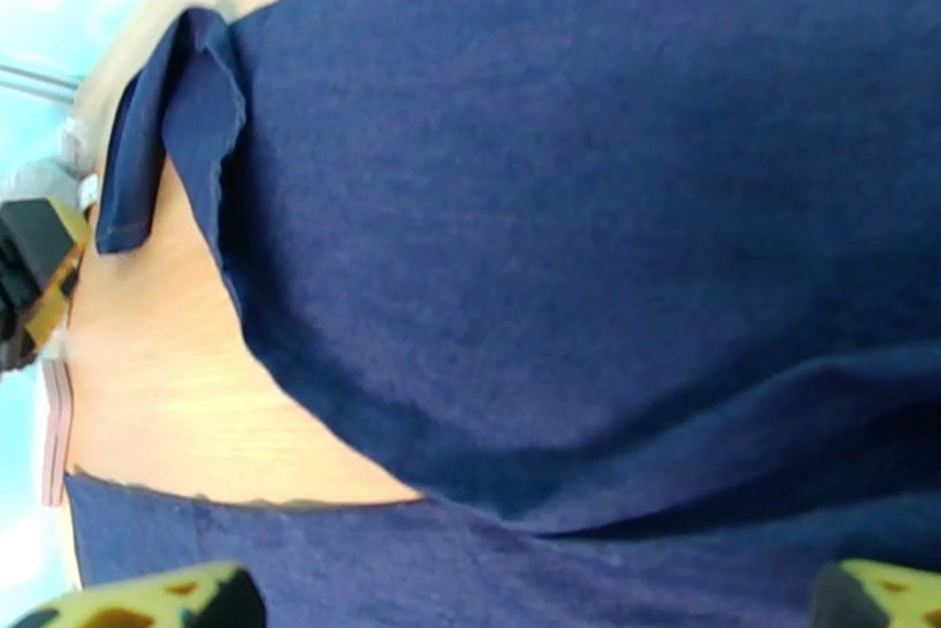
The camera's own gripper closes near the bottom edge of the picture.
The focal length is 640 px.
1. Relative to my fingertips, how far to the side is the navy cloth at <681, 220>? Use a full sentence.
The lateral shift required before the jaws line up with the navy cloth at <681, 220> is 34 millimeters right.
2. In the wrist-mounted camera's picture, how far above or below the tool's aim does the navy cloth at <681, 220> appear? Use a full sentence.
For the arm to point straight at the navy cloth at <681, 220>, its up/down shift in the gripper's own frame is 27 millimeters up.
